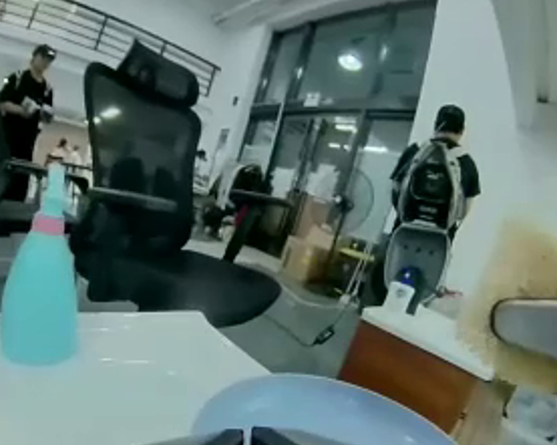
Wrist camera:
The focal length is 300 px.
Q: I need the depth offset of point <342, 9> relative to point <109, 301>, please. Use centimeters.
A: ~402.8 cm.
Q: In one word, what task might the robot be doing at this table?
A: Tidying
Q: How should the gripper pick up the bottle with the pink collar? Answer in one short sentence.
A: Grip it gently around the body and keep it upright so it doesn't spill.
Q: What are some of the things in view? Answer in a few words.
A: Spray bottle, office chair, blue plate, fan, boxes, people
